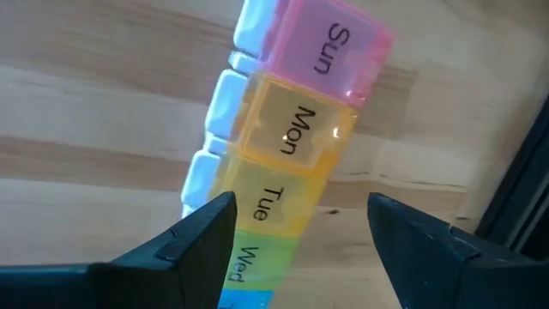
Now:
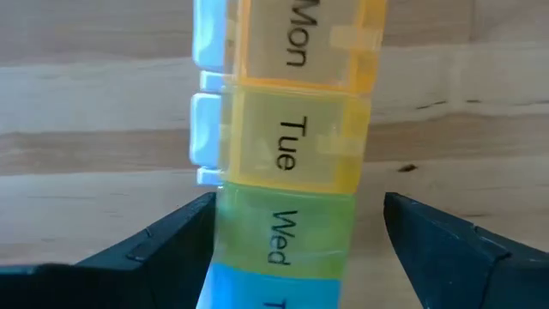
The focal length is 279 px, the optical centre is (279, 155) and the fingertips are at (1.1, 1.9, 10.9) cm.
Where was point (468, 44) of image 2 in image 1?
[391, 140]
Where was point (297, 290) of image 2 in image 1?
[244, 298]
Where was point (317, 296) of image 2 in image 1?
[257, 302]
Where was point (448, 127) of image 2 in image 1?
[365, 189]
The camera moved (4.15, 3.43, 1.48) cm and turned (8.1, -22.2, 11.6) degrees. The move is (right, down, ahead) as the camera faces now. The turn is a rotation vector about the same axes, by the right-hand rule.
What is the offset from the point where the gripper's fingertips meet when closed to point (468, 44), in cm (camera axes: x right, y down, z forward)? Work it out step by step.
In image 1: (391, 140)
Lens distortion: small
With the camera's turn undone = (391, 140) rotated by (-8.1, 22.2, -11.6) degrees = (544, 139)
Disparity in y = 139 − 44 = 95 px
Pixels from centre = 139 − 155 = -16 px
Depth = (focal length × move down − pixels from centre × move ahead) / disparity = (279 × 3.43 − (-16) × 1.48) / 95 = (956.97 − (-23.68)) / 95 = 980.65 / 95 = 10.3 cm
Right of the camera ≈ 7.1 cm
Down from the camera ≈ -4.2 cm
Offset = (right, down, depth) − fingertips = (7.1, -4.2, 10.3) − (1.1, 1.9, 10.9) = (6.0, -6.1, -0.6) cm
Would closing now pinch that exact spot? no
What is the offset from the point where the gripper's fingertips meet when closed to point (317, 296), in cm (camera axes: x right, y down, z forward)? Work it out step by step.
In image 1: (257, 302)
Lens distortion: small
With the camera's turn undone = (257, 302) rotated by (-8.1, 22.2, -11.6) degrees = (412, 360)
Disparity in x = 412 − 317 = 95 px
Pixels from centre = 412 − 279 = 133 px
Depth = (focal length × move right − pixels from centre × move ahead) / disparity = (279 × 4.15 − 133 × 1.48) / 95 = (1157.85 − 196.84) / 95 = 961.01 / 95 = 10.1 cm
Right of the camera = (x − centre x) × depth / focal length = (317 − 279) × 10.1 / 279 = 1.4 cm
Down from the camera = (y − centre y) × depth / focal length = (296 − 155) × 10.1 / 279 = 5.1 cm
Offset = (right, down, depth) − fingertips = (1.4, 5.1, 10.1) − (1.1, 1.9, 10.9) = (0.3, 3.2, -0.8) cm
Would closing now pinch that exact spot? no
